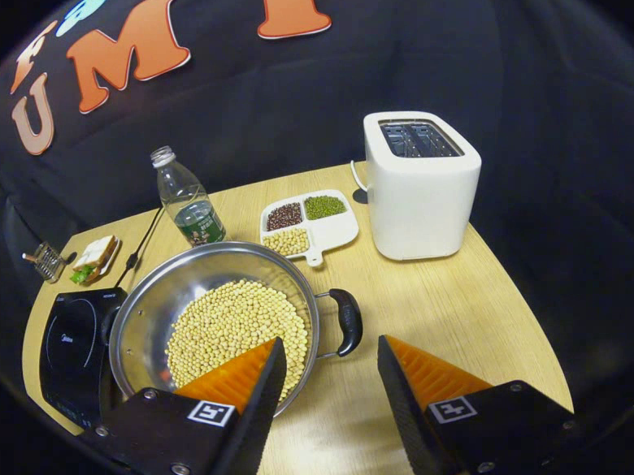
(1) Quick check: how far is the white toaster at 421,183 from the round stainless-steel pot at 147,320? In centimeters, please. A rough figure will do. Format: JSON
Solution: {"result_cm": 39}
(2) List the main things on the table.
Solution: Pot of beans, toaster, bottle, divided tray, cooktop, sandwich, wire holder
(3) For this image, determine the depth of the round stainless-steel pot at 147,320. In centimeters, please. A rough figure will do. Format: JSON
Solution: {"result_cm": 28}
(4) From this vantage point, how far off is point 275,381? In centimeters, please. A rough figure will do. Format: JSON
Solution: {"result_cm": 11}
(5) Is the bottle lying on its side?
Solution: No, the bottle is standing upright.
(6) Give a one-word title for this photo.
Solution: Kitchen
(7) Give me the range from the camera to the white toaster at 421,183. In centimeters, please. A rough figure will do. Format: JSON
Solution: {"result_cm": 25}
